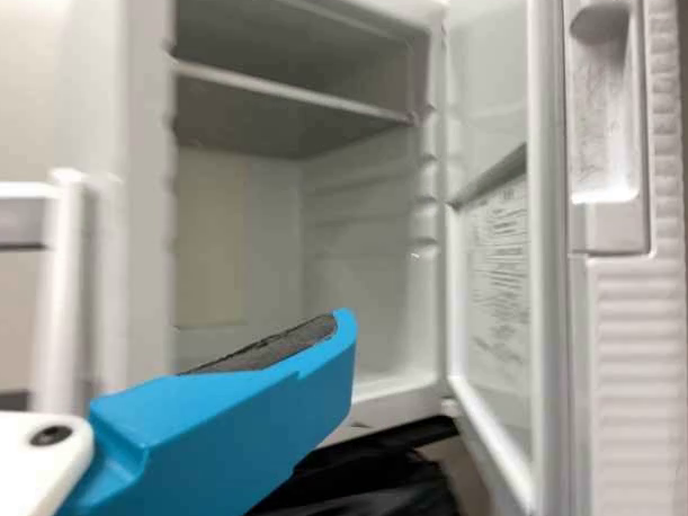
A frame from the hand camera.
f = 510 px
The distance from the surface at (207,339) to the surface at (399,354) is 279 mm.
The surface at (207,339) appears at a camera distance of 709 mm.
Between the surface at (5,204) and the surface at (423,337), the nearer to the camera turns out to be the surface at (5,204).
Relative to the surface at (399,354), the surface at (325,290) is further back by 129 mm.
